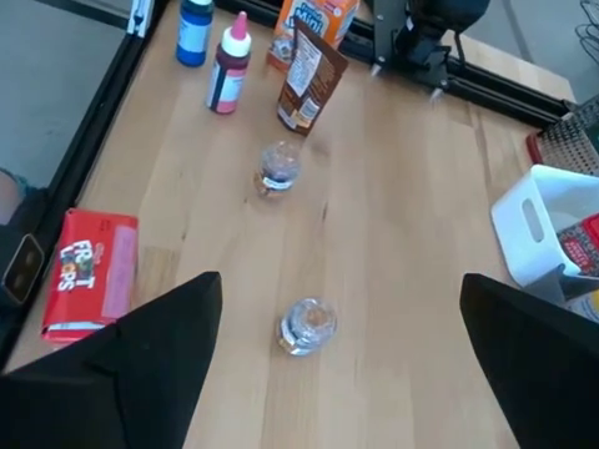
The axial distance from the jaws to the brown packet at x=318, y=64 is 35.6 cm.
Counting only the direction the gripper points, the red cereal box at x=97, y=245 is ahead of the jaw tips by 11.1 cm.
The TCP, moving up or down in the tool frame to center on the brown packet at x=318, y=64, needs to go 6.2 cm up.
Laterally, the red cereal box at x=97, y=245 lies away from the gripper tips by 12.8 cm to the left.
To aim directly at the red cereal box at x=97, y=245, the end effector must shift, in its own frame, down.
